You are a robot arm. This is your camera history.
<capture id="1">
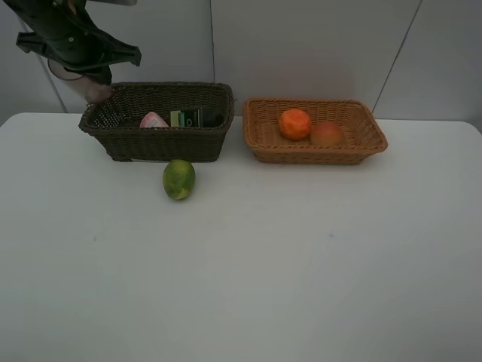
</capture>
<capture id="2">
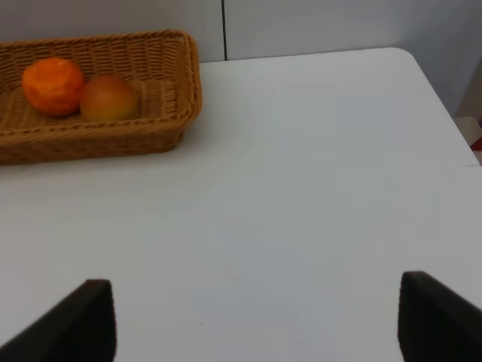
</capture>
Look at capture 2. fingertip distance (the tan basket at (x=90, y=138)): 16.2 inches
